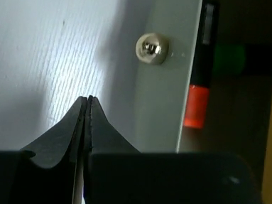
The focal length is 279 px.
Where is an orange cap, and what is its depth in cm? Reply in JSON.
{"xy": [194, 104], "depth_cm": 21.5}
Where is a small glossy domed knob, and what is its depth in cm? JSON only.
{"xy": [152, 48], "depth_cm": 18.7}
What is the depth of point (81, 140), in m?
0.092
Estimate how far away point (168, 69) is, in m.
0.181
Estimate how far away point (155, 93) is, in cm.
19.0
